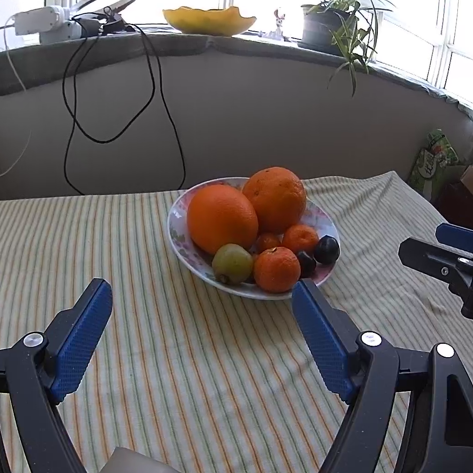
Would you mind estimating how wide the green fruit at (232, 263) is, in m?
0.033 meters.
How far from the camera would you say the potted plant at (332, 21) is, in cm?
43.4 centimeters.
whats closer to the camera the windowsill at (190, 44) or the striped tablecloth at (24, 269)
The striped tablecloth.
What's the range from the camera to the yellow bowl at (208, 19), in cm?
43.8 centimeters.
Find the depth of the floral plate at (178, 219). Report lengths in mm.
289 millimeters.
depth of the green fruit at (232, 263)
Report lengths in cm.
22.3 centimeters.
